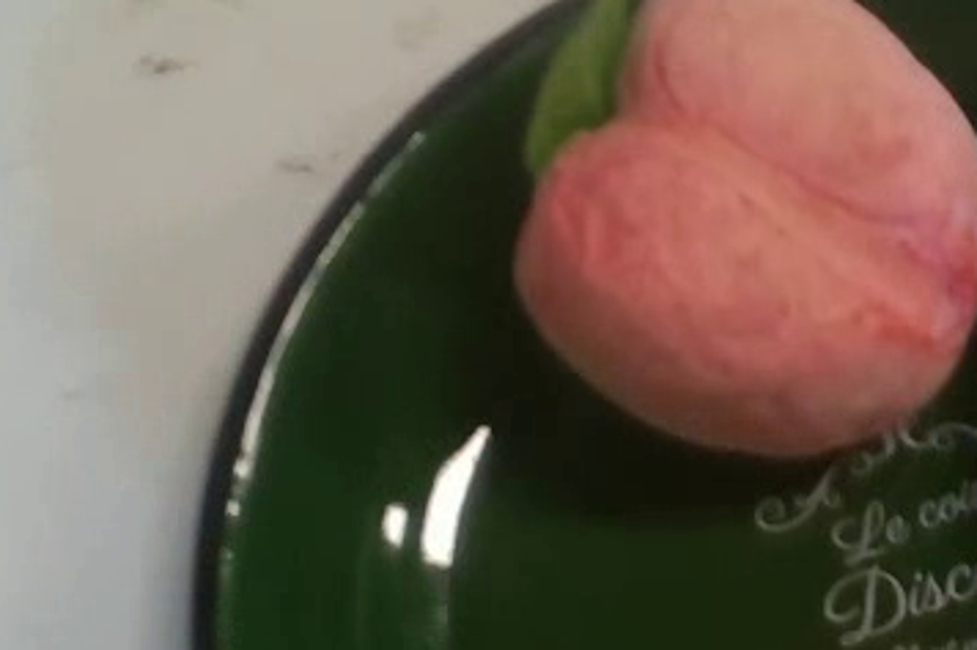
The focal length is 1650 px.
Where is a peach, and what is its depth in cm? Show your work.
Pixel: (756, 259)
Edge pixels: (658, 426), (890, 30)
Size in pixels = √((890 − 658)² + (426 − 30)²) = 459 px
Real size ≈ 6.5 cm
Depth = focal length × real size ÷ size in pixels = 1650 × 6.5 ÷ 459 = 23.4 cm
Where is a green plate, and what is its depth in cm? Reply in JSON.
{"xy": [487, 602], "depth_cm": 27.4}
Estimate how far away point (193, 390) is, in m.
0.285
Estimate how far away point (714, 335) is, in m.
0.229
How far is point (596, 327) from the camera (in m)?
0.233
